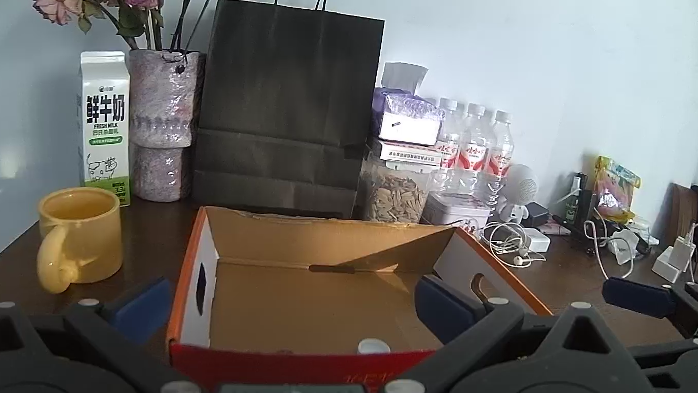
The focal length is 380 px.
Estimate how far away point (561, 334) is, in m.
0.069
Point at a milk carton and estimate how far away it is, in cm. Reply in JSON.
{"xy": [103, 72], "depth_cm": 48.0}
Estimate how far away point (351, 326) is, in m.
0.368
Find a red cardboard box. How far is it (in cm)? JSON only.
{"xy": [277, 299], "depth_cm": 39.5}
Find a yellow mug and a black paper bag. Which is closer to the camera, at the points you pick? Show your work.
Yellow mug: at (80, 230), depth ≈ 33.5 cm
Black paper bag: at (289, 77), depth ≈ 55.0 cm
Compare the depths: 33.5 < 55.0
Closer: yellow mug
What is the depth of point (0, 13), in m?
0.568
